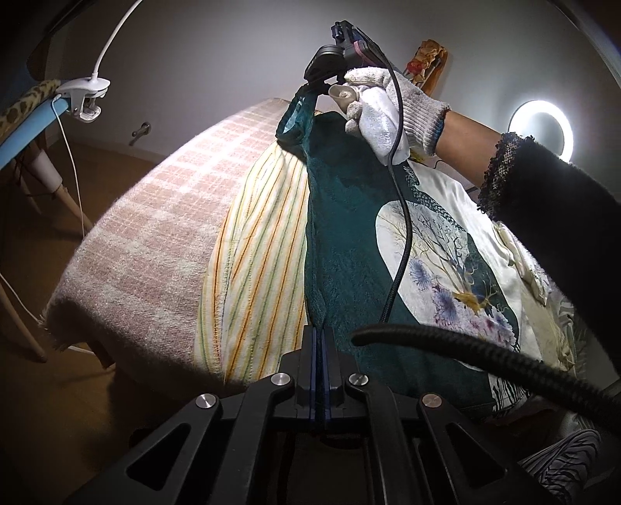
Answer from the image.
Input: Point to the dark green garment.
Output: column 342, row 241
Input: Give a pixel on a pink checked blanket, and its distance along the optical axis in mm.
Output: column 155, row 233, 163 millimeters
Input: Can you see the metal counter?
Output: No
